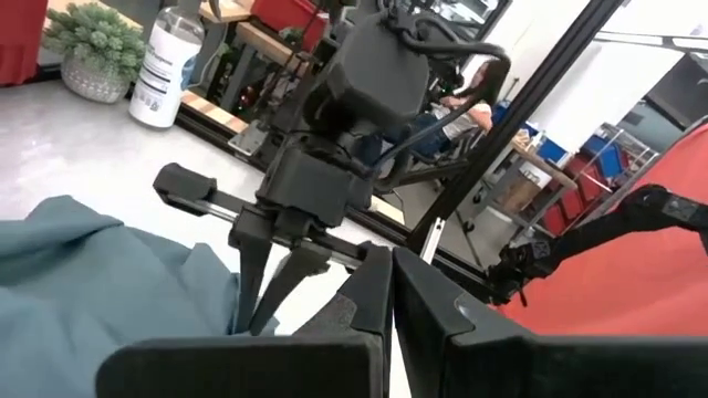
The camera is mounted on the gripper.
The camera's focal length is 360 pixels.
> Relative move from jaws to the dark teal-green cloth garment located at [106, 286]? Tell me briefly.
The dark teal-green cloth garment located at [106, 286] is 25.0cm left, 13.6cm down and 19.4cm forward.
